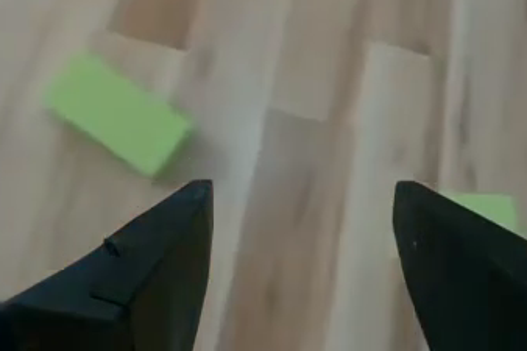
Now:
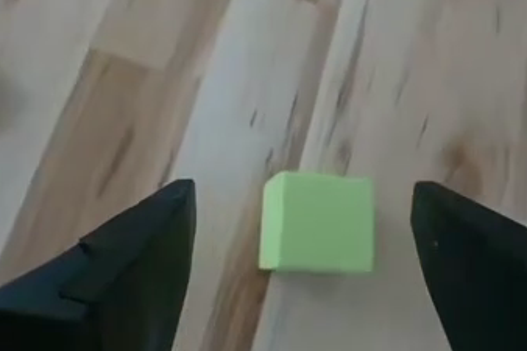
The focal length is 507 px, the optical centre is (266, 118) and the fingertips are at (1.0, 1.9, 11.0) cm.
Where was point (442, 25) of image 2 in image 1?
out of view
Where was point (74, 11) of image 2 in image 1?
[250, 80]
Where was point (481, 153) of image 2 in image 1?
out of view
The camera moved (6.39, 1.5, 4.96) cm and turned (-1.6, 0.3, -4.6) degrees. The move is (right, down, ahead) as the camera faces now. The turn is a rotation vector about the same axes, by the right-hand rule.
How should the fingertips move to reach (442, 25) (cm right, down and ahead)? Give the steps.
Match in image 1: out of view, so can't triangulate
Depth ≈ 21.5 cm
Right of the camera = (x − centre x) × depth ÷ focal length = (442 − 266) × 21.5 ÷ 507 = 7.5 cm
Down from the camera = (y − centre y) × depth ÷ focal length = (25 − 118) × 21.5 ÷ 507 = -3.9 cm
Offset = (right, down, depth) − fingertips = (7.5, -3.9, 21.5) − (1.0, 1.9, 11.0) = (6.5, -5.8, 10.5) cm
Between the fingers? no
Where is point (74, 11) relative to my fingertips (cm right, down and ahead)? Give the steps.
Match in image 1: (250, 80)
Lens distortion: small
With the camera's turn undone = (250, 80) rotated by (1.6, -0.3, 4.6) degrees = (251, 64)
Shift in x = 251 − 74 = 177 px
Pixels from centre = 251 − 266 = -15 px
Depth = (focal length × move right − pixels from centre × move ahead) ÷ shift = (507 × 6.39 − (-15) × 4.96) ÷ 177 = (3239.73 − (-74.4)) ÷ 177 = 3314.13 ÷ 177 = 18.7 cm
Right of the camera = (x − centre x) × depth ÷ focal length = (74 − 266) × 18.7 ÷ 507 = -7.1 cm
Down from the camera = (y − centre y) × depth ÷ focal length = (11 − 118) × 18.7 ÷ 507 = -3.9 cm
Offset = (right, down, depth) − fingertips = (-7.1, -3.9, 18.7) − (1.0, 1.9, 11.0) = (-8.1, -5.8, 7.7) cm
Between the fingers? no
